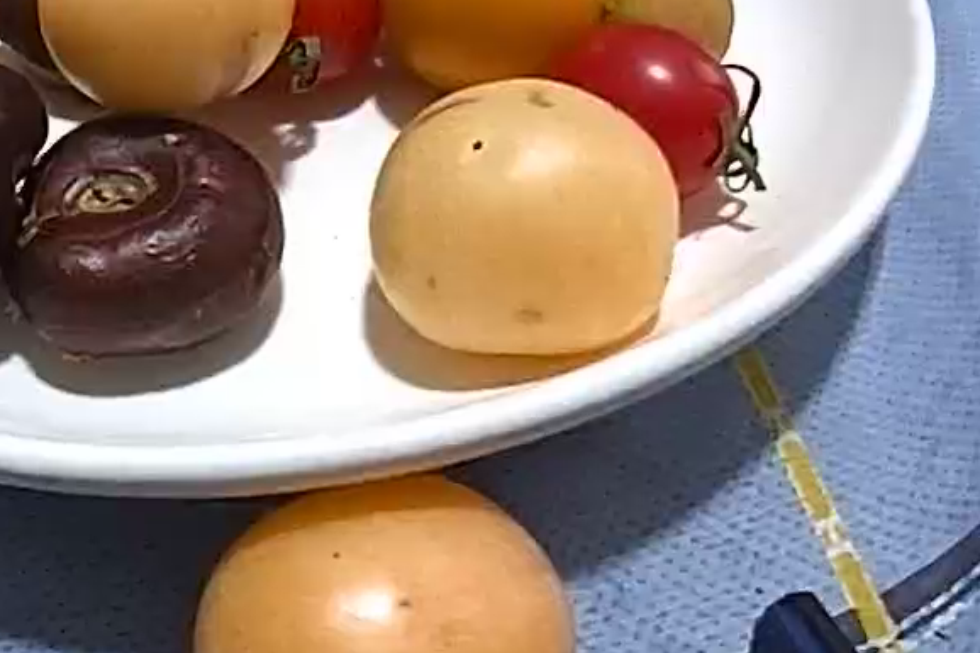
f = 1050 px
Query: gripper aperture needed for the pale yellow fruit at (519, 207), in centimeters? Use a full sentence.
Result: From the image, the width of the pale yellow fruit at (519, 207) is estimated at 4.1 cm.
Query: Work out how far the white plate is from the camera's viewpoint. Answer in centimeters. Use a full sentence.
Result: From where the picture was taken, the white plate is about 14.5 cm away.
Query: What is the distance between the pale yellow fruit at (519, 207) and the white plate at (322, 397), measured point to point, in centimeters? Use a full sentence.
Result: Measured point to point, the pale yellow fruit at (519, 207) and the white plate at (322, 397) are 3.9 cm apart.
